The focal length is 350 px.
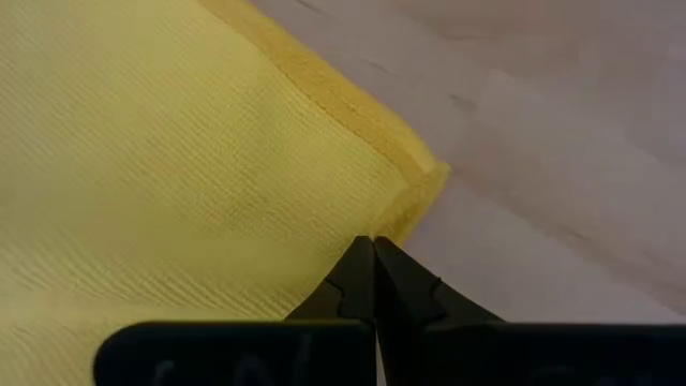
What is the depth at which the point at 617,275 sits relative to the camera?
11.4 cm

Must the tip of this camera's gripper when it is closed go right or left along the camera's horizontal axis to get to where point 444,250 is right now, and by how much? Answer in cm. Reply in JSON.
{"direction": "right", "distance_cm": 2.1}

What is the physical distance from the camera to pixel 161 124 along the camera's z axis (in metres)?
0.114

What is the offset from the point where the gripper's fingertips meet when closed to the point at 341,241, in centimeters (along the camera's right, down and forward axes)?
(-1.2, -0.5, 0.2)

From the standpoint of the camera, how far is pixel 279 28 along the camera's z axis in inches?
4.73

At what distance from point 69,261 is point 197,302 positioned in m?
0.041

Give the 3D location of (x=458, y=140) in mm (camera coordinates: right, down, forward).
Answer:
(38, -19, 118)

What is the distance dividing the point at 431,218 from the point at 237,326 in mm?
87

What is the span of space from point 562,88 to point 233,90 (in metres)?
0.116

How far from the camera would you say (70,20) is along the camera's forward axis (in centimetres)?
11.5

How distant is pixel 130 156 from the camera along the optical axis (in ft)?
0.366

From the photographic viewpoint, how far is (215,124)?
115 mm

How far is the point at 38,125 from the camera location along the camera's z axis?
0.109m

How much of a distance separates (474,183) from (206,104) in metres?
0.093

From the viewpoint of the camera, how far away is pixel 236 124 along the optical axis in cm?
11.5

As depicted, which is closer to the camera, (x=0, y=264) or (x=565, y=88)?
(x=0, y=264)

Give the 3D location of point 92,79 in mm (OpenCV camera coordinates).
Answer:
(-84, -39, 113)

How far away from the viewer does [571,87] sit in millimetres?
124

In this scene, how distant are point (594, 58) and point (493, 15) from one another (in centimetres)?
4.1

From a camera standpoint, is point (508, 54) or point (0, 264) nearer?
point (0, 264)

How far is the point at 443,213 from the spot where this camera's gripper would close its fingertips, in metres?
0.026

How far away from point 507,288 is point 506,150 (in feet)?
0.151

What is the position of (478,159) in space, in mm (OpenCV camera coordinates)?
(45, -13, 117)
